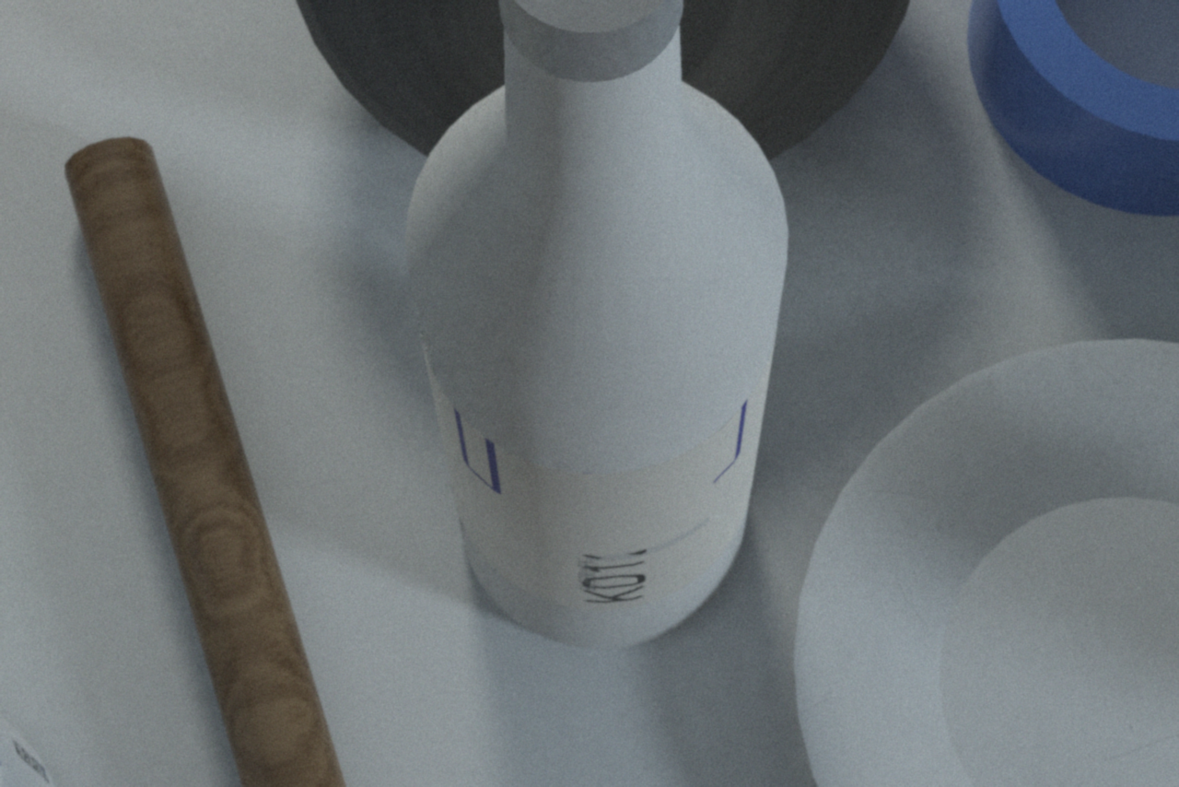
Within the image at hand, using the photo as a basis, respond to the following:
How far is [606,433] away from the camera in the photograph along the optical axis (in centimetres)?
50.8

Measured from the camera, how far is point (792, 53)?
0.715 metres

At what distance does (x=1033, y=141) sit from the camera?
70.6 centimetres

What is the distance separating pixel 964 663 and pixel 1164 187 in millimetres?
141

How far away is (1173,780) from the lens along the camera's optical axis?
65.6 cm

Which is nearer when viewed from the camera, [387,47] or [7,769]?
[7,769]

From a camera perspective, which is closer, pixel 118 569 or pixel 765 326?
pixel 765 326

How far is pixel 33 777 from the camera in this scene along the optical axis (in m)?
0.627

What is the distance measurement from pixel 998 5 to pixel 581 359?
244mm

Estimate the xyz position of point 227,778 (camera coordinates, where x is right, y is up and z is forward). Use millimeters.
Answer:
(-93, -99, 663)

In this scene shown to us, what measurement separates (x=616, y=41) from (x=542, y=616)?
27.6 centimetres

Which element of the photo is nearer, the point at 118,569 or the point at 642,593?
the point at 642,593

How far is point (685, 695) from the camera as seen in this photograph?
66.9 centimetres

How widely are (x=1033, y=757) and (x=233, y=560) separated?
21.0cm

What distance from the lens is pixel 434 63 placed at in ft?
2.359

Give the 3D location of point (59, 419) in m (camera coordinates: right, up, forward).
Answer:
(-0.143, -0.007, 0.696)

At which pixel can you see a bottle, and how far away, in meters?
[598,323], 0.479 meters

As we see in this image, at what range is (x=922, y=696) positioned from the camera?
66.2 cm
